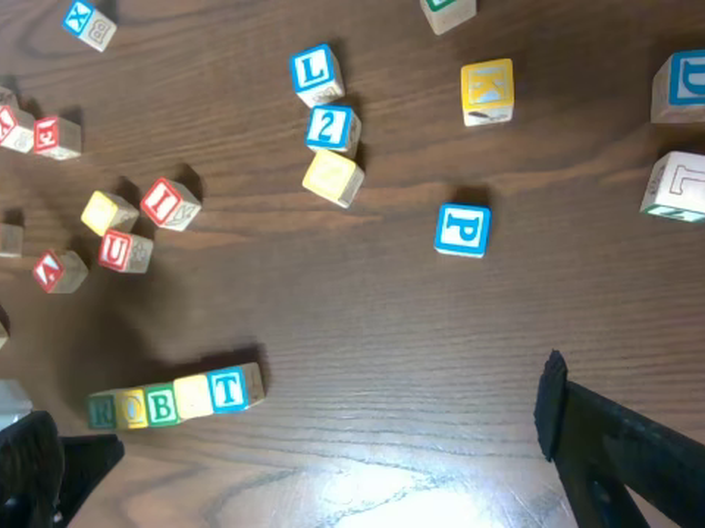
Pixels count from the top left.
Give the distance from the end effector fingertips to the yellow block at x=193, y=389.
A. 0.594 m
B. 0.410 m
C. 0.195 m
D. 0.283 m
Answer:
D. 0.283 m
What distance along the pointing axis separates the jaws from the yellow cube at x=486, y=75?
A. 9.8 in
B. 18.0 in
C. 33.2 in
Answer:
A. 9.8 in
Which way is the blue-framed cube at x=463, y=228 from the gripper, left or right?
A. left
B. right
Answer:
B. right
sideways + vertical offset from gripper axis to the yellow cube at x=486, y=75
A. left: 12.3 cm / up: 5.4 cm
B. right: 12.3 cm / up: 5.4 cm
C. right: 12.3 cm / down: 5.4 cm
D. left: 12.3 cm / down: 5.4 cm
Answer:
B. right: 12.3 cm / up: 5.4 cm
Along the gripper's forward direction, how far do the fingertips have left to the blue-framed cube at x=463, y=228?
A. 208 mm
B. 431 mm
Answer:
A. 208 mm
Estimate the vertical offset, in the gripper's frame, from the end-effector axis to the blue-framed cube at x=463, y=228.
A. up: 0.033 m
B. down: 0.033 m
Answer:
B. down: 0.033 m
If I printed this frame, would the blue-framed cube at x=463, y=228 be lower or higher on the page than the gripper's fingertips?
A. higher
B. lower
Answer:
A. higher
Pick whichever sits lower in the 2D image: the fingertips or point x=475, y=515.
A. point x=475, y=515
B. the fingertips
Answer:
A. point x=475, y=515
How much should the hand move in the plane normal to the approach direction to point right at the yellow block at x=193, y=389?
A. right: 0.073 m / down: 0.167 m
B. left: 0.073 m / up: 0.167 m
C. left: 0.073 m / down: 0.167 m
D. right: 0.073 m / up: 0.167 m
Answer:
C. left: 0.073 m / down: 0.167 m
